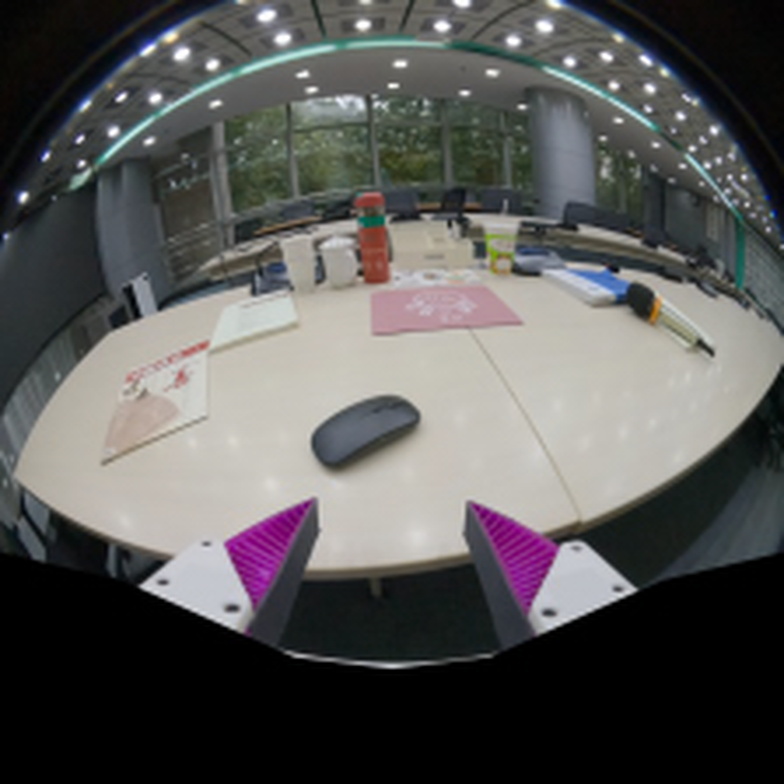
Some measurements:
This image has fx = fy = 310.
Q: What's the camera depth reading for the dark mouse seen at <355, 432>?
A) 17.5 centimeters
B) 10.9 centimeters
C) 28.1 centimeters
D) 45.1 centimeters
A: C
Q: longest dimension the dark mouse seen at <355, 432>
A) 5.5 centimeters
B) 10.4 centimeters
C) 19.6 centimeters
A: B
